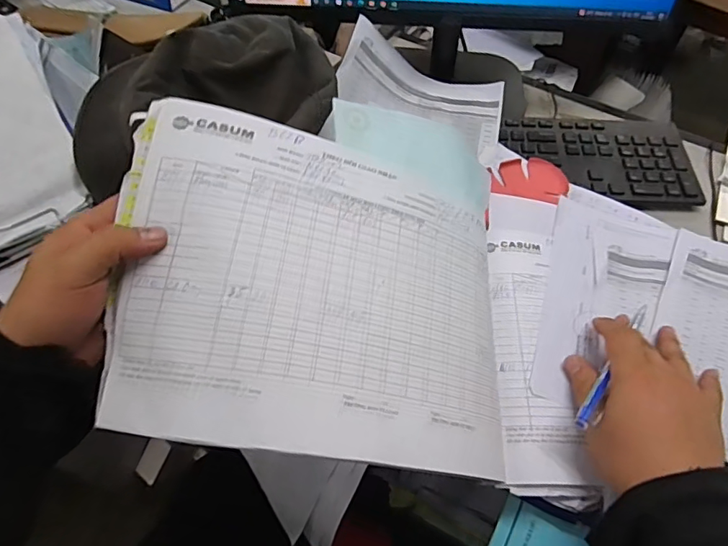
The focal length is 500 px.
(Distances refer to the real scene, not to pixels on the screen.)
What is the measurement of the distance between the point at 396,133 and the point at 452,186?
0.197ft

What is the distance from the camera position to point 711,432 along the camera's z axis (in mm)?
308

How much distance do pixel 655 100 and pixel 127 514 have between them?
1641 mm

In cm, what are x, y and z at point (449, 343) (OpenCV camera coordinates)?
(6.0, 4.9, 33.8)

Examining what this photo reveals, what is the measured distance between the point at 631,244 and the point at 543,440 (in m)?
0.22

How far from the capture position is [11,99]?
50.8cm

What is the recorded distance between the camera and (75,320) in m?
0.29

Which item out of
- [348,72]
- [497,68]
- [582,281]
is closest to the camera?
[582,281]

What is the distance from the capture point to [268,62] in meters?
0.46

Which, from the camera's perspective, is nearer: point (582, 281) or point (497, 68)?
point (582, 281)

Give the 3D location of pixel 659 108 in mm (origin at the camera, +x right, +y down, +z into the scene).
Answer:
(831, -462, 1333)

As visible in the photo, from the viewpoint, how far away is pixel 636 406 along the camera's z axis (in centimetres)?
30.1

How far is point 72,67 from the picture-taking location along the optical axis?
53.4 centimetres

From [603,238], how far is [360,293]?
0.875 ft

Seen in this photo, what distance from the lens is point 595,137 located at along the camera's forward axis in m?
0.55

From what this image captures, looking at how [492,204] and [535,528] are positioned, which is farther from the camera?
[492,204]

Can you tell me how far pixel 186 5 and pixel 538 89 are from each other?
1.779ft

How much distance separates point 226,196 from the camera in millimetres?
321

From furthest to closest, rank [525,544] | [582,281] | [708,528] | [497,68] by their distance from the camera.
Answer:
[497,68] > [582,281] > [525,544] > [708,528]

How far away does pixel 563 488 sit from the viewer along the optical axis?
0.34 metres

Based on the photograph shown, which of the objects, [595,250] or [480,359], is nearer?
[480,359]

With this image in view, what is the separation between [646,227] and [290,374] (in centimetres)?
37.4

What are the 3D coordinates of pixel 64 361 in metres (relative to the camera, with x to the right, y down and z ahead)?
(-0.172, 0.051, 0.300)
